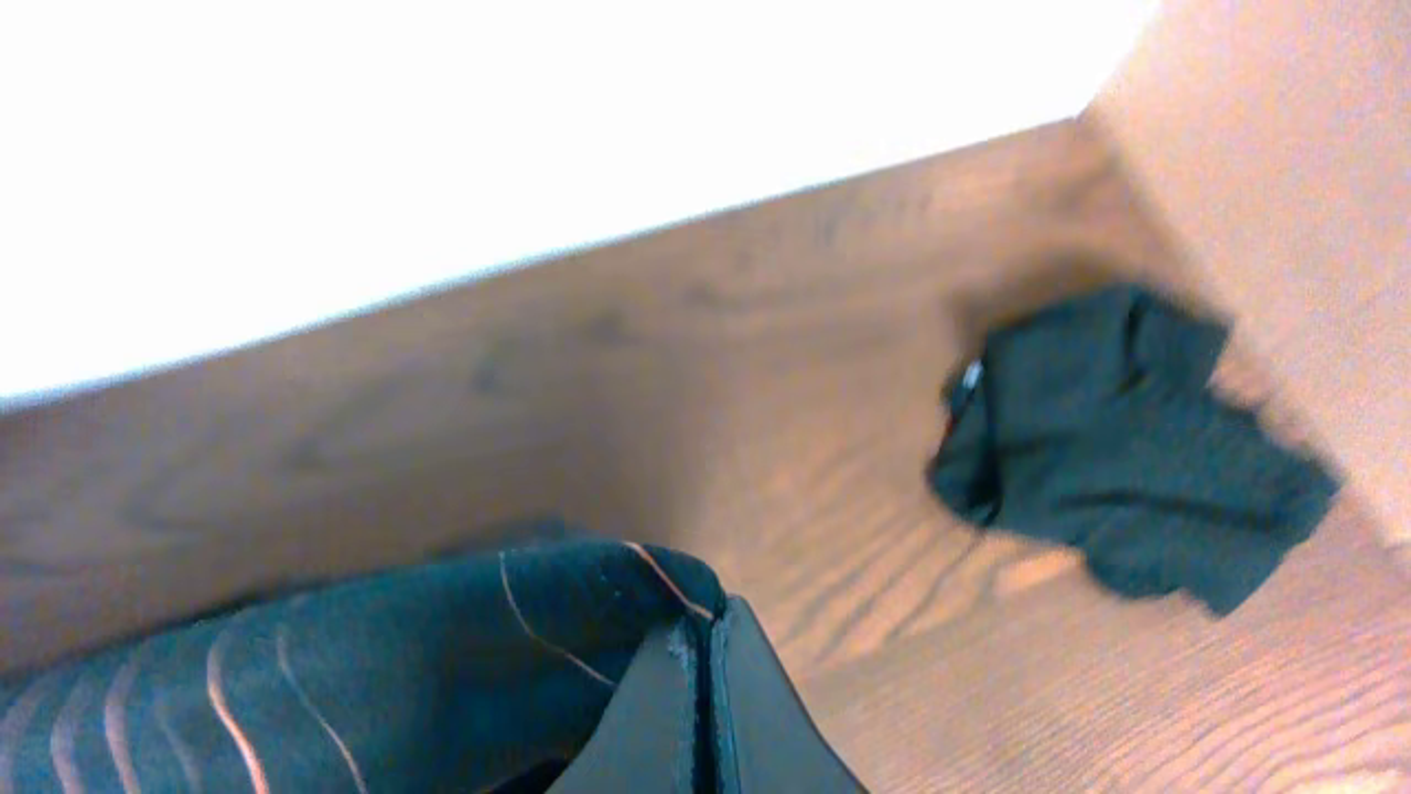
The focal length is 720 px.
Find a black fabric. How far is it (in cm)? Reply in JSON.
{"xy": [1099, 459], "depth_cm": 43.9}
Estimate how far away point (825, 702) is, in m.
0.441
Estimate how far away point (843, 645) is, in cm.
45.4
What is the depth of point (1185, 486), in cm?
43.4
